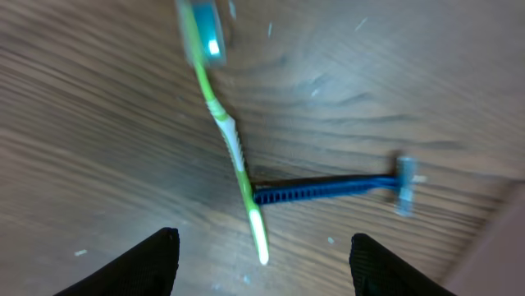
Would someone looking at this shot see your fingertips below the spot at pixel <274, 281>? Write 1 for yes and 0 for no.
0.

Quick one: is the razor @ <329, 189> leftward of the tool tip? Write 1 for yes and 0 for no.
0

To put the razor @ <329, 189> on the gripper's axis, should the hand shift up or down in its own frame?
You'd move down.

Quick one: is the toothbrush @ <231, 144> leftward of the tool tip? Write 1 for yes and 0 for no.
1

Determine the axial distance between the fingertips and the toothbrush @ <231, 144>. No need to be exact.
9 cm from the fingertips.

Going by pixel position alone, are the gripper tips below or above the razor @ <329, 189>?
In the shot, the gripper tips are below the razor @ <329, 189>.

